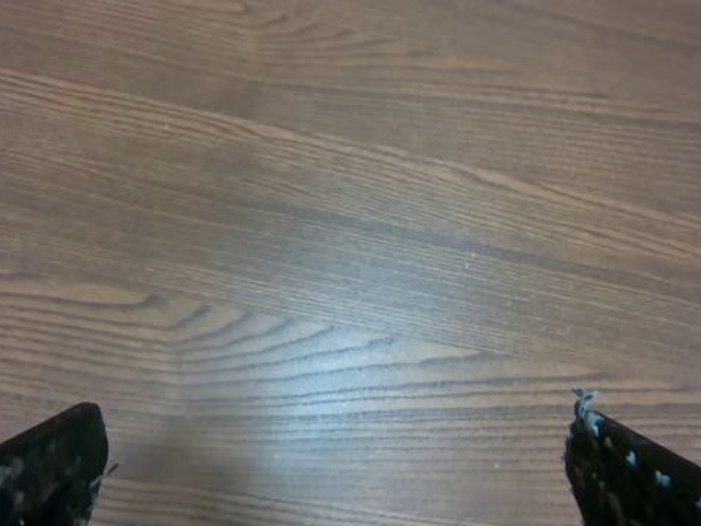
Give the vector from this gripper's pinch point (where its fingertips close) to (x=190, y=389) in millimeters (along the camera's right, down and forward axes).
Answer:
(-108, 54, 231)

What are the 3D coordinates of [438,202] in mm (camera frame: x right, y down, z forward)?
(76, -52, 410)

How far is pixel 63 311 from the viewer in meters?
0.33

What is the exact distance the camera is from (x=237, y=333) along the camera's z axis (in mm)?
344

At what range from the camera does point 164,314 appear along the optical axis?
0.34 metres

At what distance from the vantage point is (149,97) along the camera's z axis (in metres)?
0.39

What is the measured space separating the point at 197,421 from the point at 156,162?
0.20 m

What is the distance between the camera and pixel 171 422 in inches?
12.49

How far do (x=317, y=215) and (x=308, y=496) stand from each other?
20.7cm

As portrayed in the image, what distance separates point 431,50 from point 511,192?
162 millimetres

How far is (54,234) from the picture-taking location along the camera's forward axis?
342mm

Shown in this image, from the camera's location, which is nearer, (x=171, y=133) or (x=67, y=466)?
(x=67, y=466)

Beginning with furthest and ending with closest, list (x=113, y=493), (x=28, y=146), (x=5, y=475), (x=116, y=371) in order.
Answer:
(x=28, y=146) > (x=116, y=371) > (x=113, y=493) > (x=5, y=475)

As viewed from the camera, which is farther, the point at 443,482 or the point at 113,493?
the point at 443,482

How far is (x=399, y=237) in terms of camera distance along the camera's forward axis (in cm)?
39.2

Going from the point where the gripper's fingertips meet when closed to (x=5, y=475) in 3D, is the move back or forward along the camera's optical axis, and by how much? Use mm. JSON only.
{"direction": "back", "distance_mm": 28}

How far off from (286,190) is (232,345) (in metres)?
0.13

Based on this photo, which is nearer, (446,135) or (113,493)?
(113,493)

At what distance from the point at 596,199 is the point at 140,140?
404 millimetres

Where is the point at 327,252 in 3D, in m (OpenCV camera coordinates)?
(-0.018, -0.009, 0.377)

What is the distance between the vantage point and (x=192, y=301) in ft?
1.13

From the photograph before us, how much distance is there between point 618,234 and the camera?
17.07 inches

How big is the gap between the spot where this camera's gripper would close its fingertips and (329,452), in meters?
0.26

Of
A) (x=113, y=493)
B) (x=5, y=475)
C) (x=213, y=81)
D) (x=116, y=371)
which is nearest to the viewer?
(x=5, y=475)

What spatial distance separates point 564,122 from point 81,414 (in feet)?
1.60

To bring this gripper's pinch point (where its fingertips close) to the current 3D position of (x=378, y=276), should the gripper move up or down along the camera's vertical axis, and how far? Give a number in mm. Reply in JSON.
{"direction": "up", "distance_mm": 23}

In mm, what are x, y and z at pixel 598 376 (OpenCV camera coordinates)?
(201, 92, 386)
